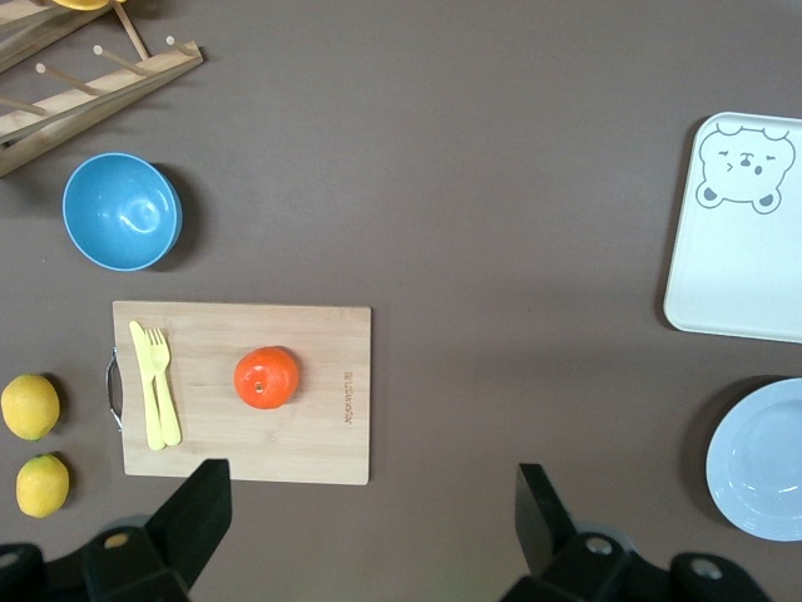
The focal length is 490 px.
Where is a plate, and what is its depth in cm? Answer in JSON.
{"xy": [757, 458], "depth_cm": 63.7}
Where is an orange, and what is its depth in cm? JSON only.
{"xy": [266, 379], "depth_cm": 56.9}
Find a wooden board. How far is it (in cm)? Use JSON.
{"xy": [315, 439], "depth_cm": 64.1}
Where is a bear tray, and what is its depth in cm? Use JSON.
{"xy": [738, 270], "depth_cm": 60.0}
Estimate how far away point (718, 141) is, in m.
0.579
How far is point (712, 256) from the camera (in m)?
0.599
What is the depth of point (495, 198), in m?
0.599
